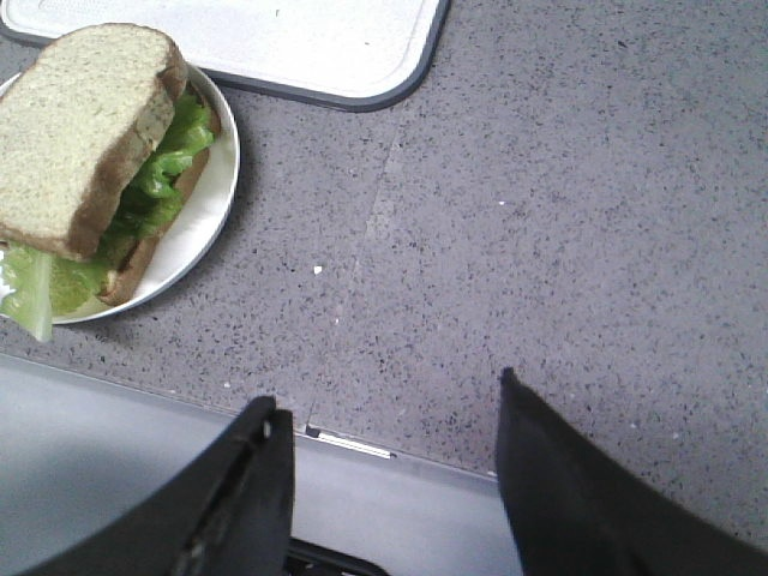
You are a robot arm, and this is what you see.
Cutting the print down the middle and keeping only the left piece, would you still have most of the lettuce at (x=52, y=287)?
1: yes 2: no
=> 1
Measuring in pixels up from the bottom edge of the photo, is the bread at (x=63, y=185) at a greater height than the lettuce at (x=52, y=287)?
1: no 2: yes
=> 2
If you read the image row by row starting at the bottom edge, which of the lettuce at (x=52, y=287) or the bread at (x=63, y=185) comes up first?
1: the lettuce 2: the bread
=> 1
